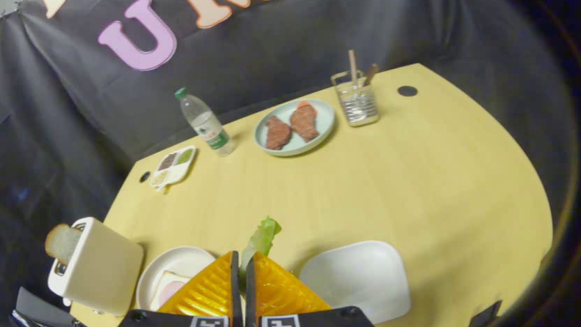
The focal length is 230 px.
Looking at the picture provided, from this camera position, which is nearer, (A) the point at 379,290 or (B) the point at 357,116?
(A) the point at 379,290

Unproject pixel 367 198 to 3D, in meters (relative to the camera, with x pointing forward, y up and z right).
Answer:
(0.369, -0.066, 0.132)

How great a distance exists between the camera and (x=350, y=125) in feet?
1.685

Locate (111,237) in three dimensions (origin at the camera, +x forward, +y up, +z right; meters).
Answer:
(0.341, -0.180, -0.362)

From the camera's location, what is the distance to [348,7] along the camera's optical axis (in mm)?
546

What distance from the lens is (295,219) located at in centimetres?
38.5

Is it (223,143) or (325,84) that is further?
(325,84)

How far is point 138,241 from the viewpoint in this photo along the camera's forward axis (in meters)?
0.460

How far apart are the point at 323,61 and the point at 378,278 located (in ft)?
2.359

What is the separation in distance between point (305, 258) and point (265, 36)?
71.0 cm

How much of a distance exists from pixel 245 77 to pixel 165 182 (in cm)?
48.4

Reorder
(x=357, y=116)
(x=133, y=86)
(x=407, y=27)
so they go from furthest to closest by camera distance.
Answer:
1. (x=133, y=86)
2. (x=407, y=27)
3. (x=357, y=116)

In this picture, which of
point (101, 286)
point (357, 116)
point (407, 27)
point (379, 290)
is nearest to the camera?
point (379, 290)

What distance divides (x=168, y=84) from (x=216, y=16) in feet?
1.155

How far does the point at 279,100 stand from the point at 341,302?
2.440ft

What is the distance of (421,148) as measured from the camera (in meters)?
0.404

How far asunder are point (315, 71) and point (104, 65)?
2.693 ft

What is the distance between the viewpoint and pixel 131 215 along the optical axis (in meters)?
0.557

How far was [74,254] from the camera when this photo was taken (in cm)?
24.1

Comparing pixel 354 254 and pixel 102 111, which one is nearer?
pixel 354 254

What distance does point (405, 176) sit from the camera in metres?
0.372

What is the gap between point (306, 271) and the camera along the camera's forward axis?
297 mm

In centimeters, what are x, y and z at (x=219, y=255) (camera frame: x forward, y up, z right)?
(37.1, -19.4, -12.4)
